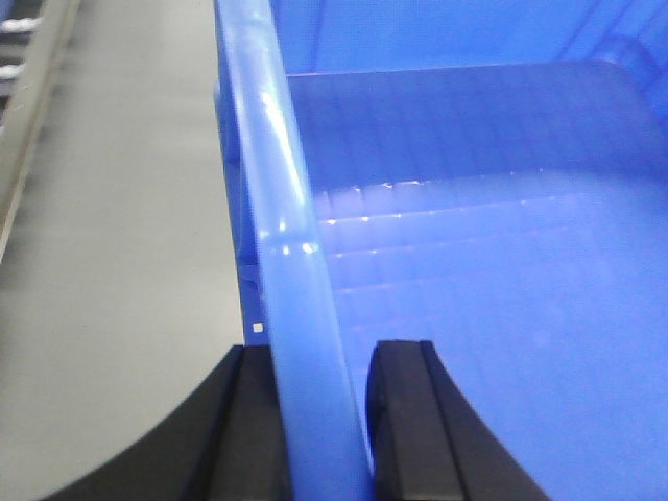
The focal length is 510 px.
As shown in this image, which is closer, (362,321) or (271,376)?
(271,376)

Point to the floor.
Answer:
(116, 262)

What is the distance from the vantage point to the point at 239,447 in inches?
3.19

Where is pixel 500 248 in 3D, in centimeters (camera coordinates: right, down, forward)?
(10.6, 1.3, 30.4)

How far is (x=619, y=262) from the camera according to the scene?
32.3cm

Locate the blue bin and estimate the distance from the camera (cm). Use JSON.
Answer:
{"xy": [470, 262], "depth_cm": 29.7}

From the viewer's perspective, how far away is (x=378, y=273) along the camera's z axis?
298 mm

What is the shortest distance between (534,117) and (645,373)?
0.177 metres

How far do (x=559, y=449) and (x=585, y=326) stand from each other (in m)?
0.073

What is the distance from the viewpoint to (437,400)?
0.089m

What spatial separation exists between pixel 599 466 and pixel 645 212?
0.177 m

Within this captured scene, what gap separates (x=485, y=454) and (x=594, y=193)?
1.026ft

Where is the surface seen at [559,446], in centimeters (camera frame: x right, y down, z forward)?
(12.0, 10.9, 25.8)

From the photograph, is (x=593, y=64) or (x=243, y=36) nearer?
(x=243, y=36)

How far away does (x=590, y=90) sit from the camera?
385 millimetres

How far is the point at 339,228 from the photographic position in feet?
0.956

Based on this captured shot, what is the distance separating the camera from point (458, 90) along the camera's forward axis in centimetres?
36.5

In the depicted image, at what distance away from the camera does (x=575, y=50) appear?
391 millimetres

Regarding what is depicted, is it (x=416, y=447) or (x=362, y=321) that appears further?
(x=362, y=321)
